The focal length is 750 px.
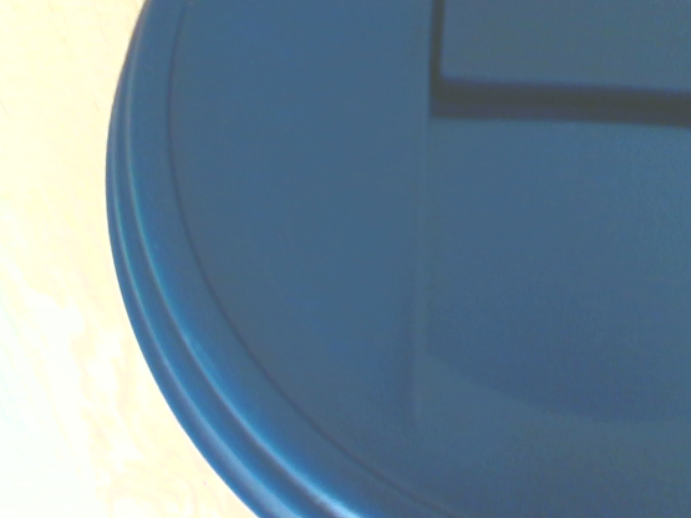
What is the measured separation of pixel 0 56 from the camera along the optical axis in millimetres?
299

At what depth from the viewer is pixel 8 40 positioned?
29.5 centimetres

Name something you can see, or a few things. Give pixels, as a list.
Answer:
- blue lid [453, 265]

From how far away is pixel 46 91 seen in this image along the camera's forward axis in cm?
31.1

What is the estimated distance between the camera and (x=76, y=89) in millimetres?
313

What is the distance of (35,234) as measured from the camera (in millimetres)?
363
